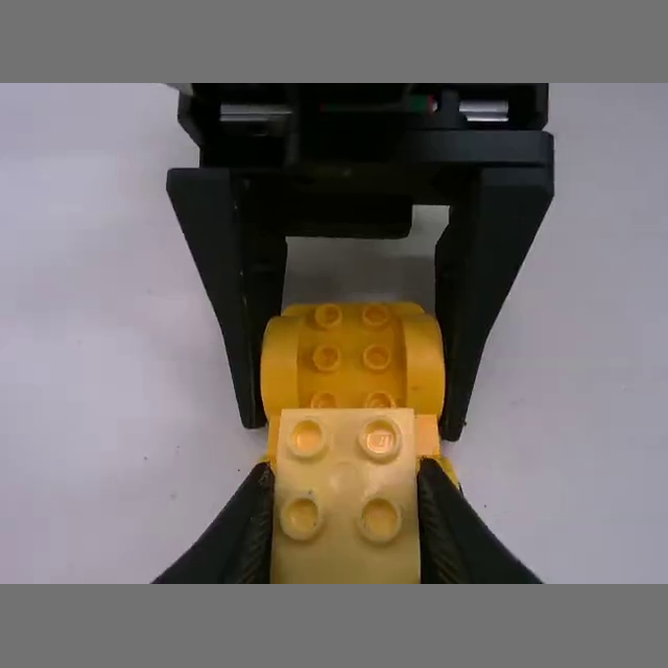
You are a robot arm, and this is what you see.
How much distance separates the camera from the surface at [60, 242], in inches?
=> approximately 7.8 inches
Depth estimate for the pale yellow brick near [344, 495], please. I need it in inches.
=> approximately 3.4 inches
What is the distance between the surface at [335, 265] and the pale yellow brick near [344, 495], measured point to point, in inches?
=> approximately 4.6 inches
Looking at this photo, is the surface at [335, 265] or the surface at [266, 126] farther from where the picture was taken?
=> the surface at [335, 265]
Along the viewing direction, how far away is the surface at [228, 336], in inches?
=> approximately 4.8 inches
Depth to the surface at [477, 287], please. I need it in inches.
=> approximately 4.3 inches
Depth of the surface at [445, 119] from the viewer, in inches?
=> approximately 4.0 inches
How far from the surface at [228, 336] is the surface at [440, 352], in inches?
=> approximately 2.4 inches
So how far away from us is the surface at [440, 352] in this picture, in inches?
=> approximately 4.5 inches
